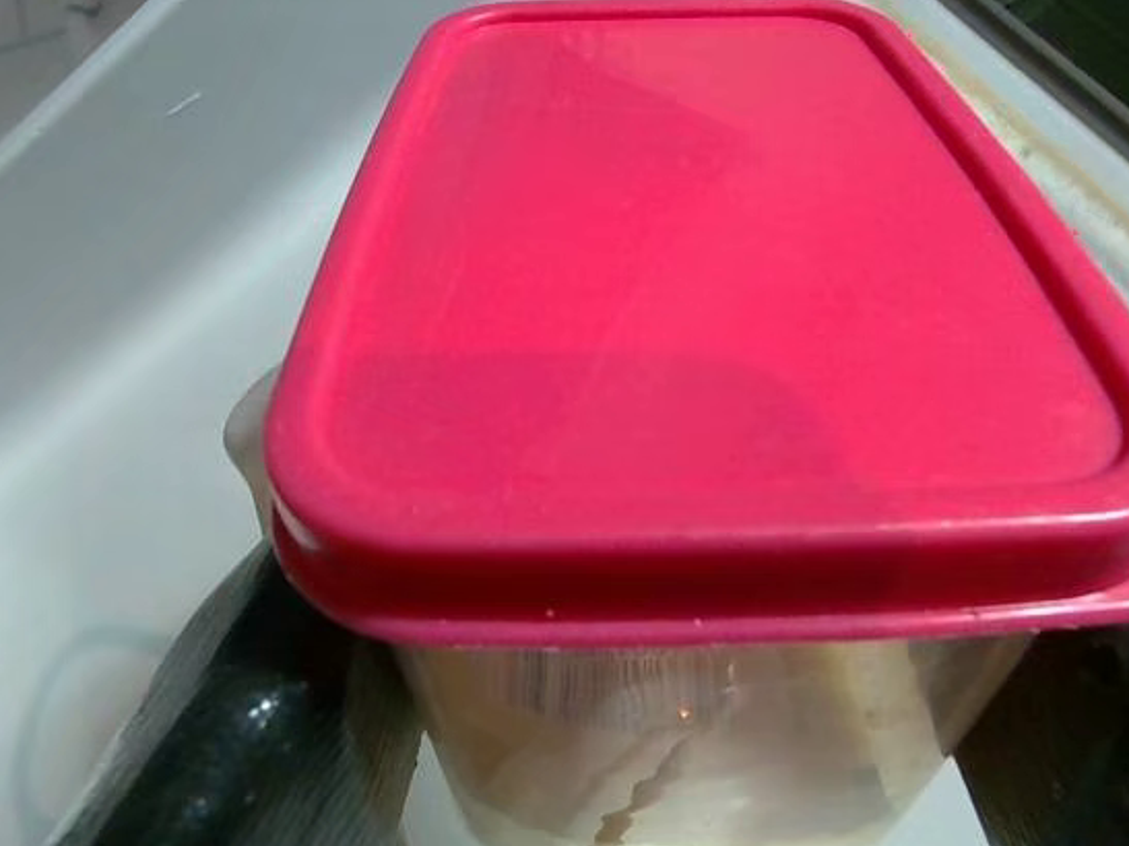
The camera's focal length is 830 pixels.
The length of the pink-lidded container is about 0.09 m.
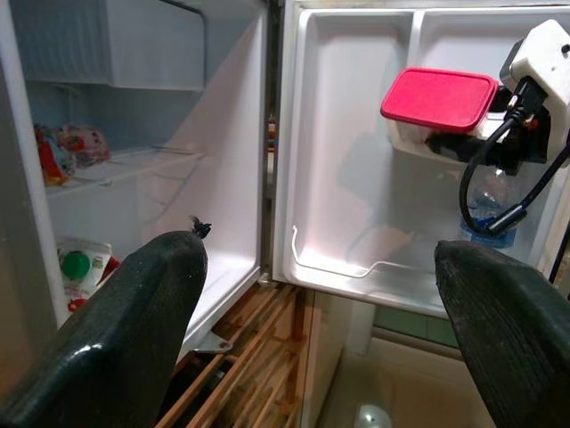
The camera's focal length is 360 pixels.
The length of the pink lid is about 0.09 m.
